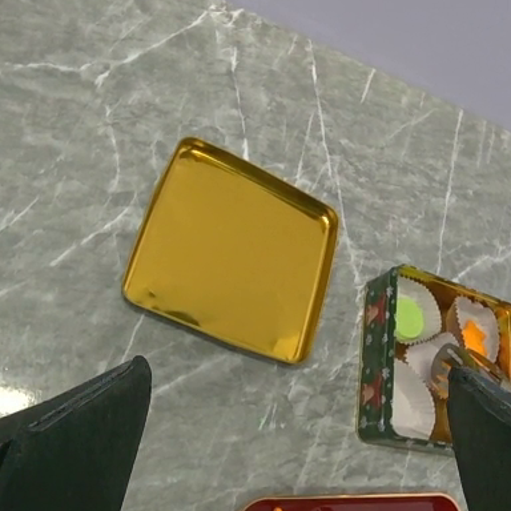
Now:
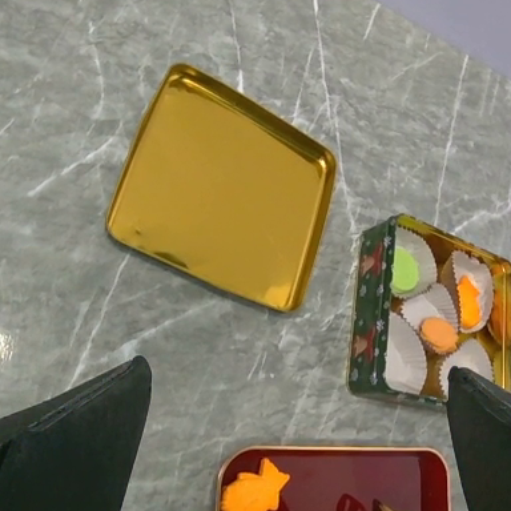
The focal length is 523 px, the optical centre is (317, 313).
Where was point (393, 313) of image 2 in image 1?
[398, 360]
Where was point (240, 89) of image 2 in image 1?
[245, 156]
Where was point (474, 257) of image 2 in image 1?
[477, 302]
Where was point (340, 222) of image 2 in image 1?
[344, 275]
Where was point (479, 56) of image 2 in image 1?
[474, 110]
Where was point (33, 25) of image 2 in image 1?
[57, 113]
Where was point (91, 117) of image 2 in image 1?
[108, 191]
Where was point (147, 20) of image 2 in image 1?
[158, 100]
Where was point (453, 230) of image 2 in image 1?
[455, 277]
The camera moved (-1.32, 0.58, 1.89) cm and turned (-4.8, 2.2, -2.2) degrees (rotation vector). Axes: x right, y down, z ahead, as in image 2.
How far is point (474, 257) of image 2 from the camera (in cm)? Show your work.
Match in image 1: (477, 302)
Lens distortion: small
Corrected for the turn = (477, 302) rotated by (4.8, -2.2, 2.2) degrees = (457, 264)
Shift in x = 457 - 474 = -17 px
Pixels from centre = 457 - 317 = 140 px
Depth = (focal length * move right - pixels from centre * move ahead) / shift = (523 * (-1.32) - 140 * 1.89) / (-17) = (-690.36 - 264.6) / (-17) = -954.96 / (-17) = 56.2 cm
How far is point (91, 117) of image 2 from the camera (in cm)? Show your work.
Match in image 1: (108, 191)
Lens distortion: small
Corrected for the turn = (108, 191) rotated by (4.8, -2.2, 2.2) degrees = (85, 133)
Shift in y = 133 - 117 = 16 px
Pixels from centre = 133 - 313 = -180 px
Depth = (focal length * move down - pixels from centre * move ahead) / shift = (523 * 0.58 - (-180) * 1.89) / 16 = (303.34 - (-340.2)) / 16 = 643.54 / 16 = 40.2 cm
